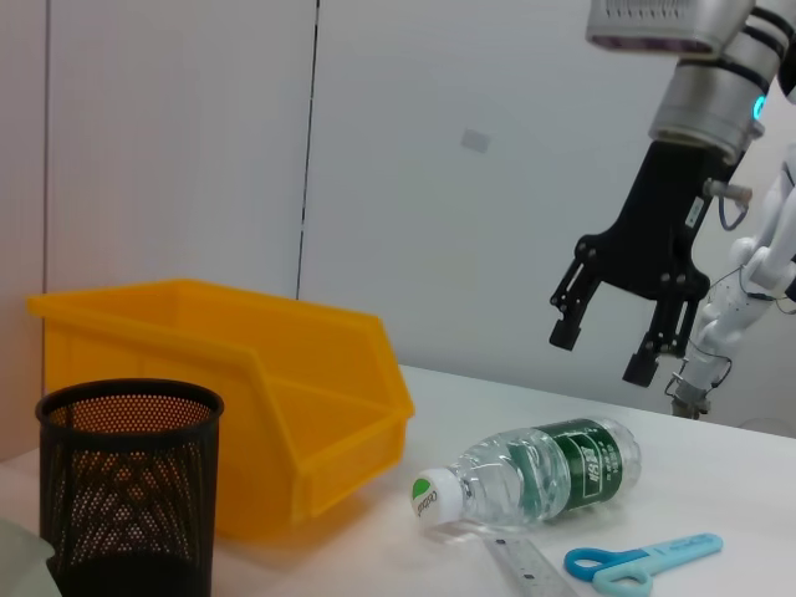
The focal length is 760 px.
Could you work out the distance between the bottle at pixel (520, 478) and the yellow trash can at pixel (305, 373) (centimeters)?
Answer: Approx. 17.4 cm
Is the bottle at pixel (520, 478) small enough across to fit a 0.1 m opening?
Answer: Yes
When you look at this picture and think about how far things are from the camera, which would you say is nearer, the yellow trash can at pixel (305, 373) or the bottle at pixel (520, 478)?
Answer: The bottle
